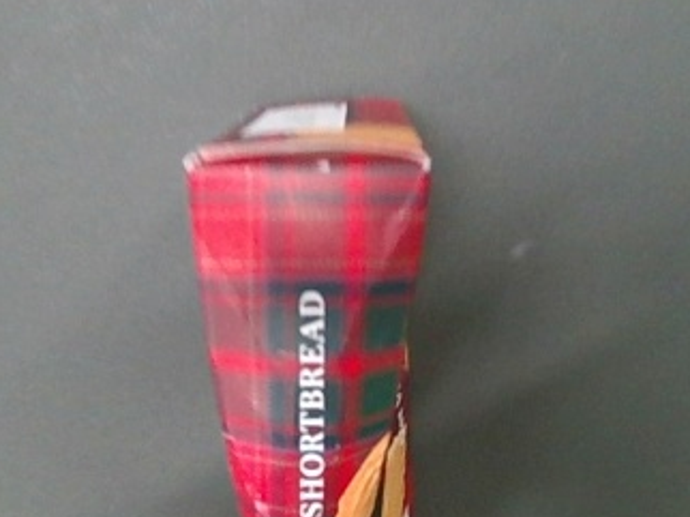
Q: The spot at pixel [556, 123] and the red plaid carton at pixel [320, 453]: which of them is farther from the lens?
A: The spot at pixel [556, 123].
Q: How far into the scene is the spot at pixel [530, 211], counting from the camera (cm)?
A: Around 25.2 cm.
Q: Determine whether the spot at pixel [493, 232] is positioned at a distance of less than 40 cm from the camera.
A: Yes.
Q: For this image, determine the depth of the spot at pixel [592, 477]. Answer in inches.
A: Around 10.8 in.
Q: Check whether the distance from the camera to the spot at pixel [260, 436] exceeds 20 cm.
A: No.
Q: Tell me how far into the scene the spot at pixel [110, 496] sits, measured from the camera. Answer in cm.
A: Around 27.1 cm.
